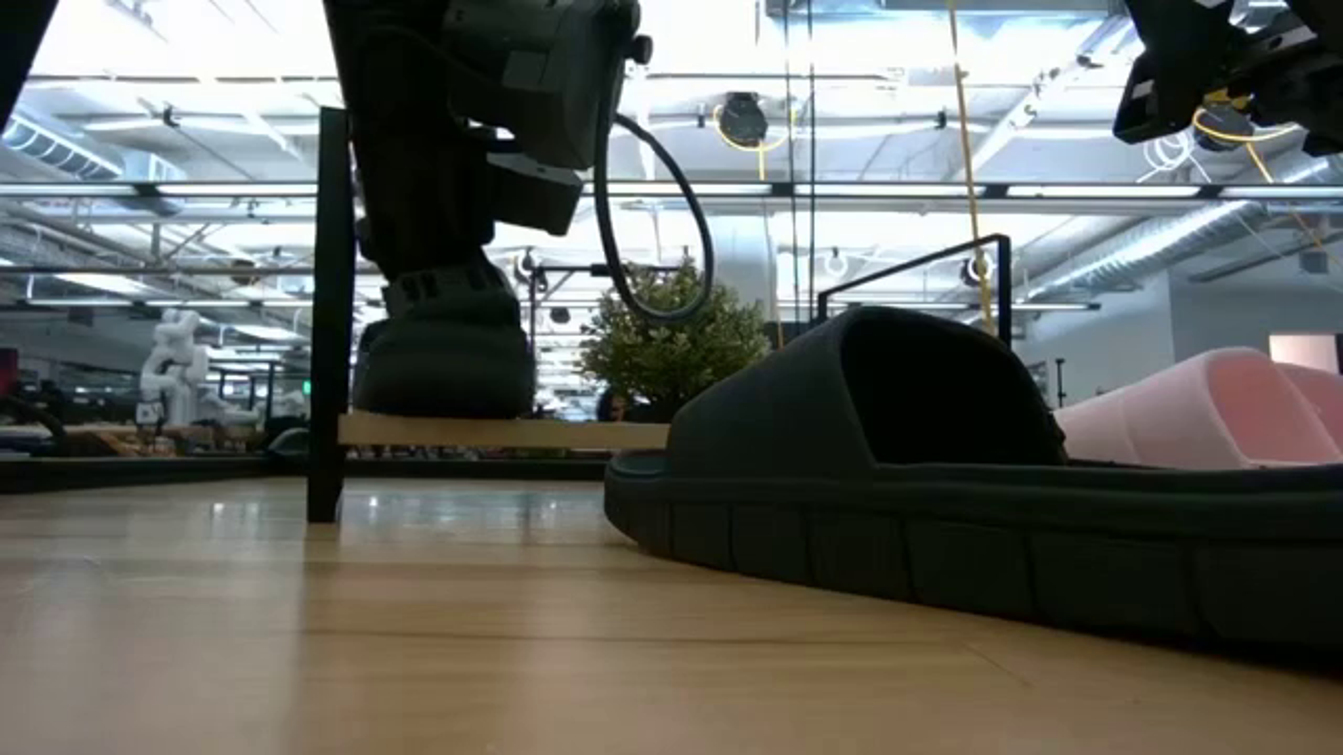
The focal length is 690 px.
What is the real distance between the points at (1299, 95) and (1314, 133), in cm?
4.5
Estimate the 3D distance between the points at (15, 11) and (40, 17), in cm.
1.2
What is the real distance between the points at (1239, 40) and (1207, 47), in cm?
2.9
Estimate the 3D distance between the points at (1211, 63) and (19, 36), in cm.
64.0
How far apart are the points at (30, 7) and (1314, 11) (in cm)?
63.1
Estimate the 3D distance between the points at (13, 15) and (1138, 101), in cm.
64.0
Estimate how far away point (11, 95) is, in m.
0.383
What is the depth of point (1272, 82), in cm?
34.0
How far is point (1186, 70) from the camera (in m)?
0.347
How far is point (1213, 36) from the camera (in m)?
0.352
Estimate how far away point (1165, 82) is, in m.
0.357
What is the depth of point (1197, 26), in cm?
34.6
